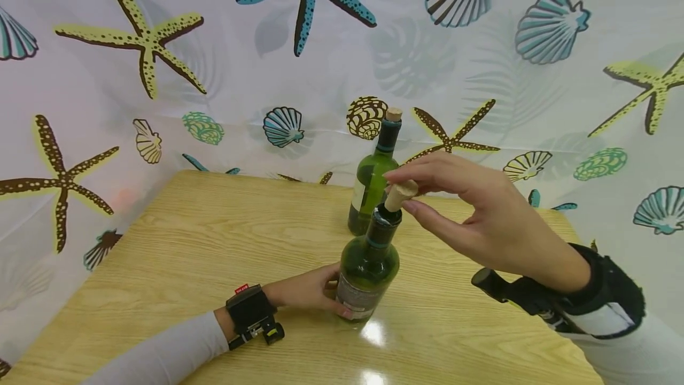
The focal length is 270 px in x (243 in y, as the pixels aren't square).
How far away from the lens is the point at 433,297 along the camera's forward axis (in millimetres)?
494

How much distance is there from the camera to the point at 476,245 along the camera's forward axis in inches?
7.71

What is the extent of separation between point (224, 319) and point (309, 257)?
20.7 centimetres

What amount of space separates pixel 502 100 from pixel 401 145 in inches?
7.61

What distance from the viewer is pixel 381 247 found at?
0.292 metres

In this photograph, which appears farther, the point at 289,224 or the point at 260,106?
the point at 289,224

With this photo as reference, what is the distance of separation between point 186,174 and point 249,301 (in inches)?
16.64

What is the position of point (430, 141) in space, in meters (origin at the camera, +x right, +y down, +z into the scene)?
(0.179, -0.111, 0.535)

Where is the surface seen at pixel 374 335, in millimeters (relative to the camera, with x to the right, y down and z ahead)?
(56, 262, 441)

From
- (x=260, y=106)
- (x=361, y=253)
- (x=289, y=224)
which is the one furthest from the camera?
(x=289, y=224)

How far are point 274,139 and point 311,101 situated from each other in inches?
5.16

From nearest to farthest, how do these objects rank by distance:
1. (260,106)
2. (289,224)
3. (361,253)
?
1. (361,253)
2. (260,106)
3. (289,224)

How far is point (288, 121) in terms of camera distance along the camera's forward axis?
1.760 ft

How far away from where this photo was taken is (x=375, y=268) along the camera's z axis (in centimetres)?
32.5

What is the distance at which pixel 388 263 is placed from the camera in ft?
1.072

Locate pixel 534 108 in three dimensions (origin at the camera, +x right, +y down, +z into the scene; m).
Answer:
(0.347, -0.165, 0.480)

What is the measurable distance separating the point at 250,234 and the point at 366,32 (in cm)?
46.5

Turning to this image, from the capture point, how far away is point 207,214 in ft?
1.975

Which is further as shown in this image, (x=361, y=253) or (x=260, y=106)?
(x=260, y=106)

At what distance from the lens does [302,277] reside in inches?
15.64

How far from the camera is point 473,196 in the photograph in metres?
0.189

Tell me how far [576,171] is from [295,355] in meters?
0.696
